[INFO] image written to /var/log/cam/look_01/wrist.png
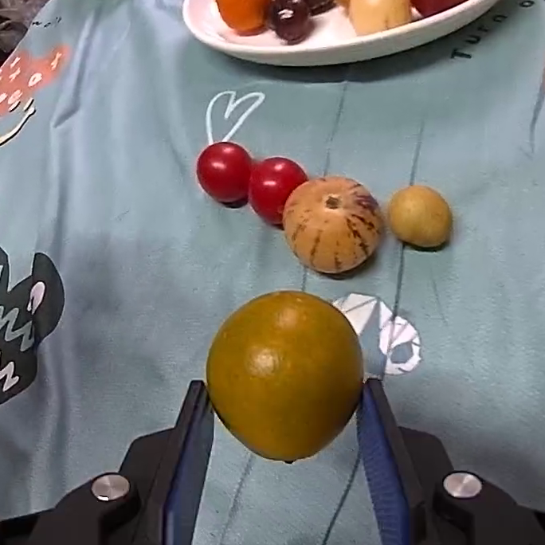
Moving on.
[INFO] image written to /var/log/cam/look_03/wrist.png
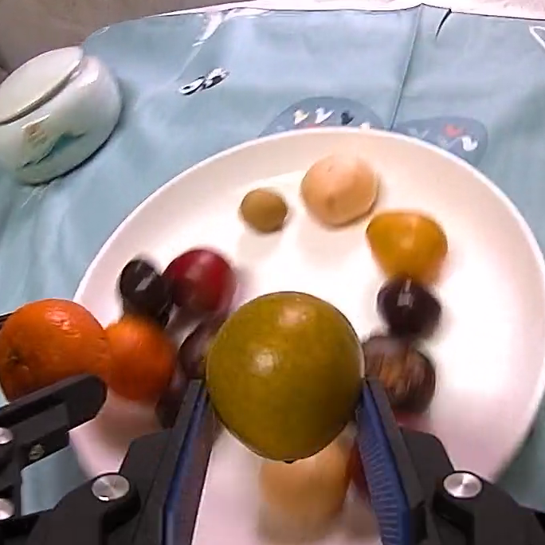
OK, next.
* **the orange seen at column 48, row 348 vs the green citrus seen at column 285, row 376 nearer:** The green citrus.
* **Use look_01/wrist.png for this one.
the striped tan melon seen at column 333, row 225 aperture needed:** 41 millimeters.
